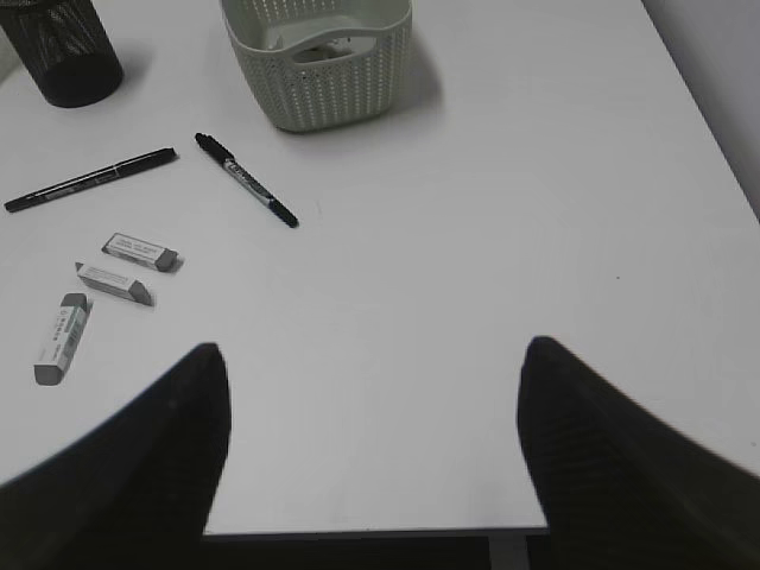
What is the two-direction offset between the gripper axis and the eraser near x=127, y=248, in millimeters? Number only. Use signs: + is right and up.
-180, -99
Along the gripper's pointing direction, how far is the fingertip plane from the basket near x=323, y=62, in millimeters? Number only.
381
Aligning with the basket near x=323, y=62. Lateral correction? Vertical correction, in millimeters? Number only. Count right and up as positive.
-34, 27
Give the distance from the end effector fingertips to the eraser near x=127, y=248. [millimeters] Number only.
371
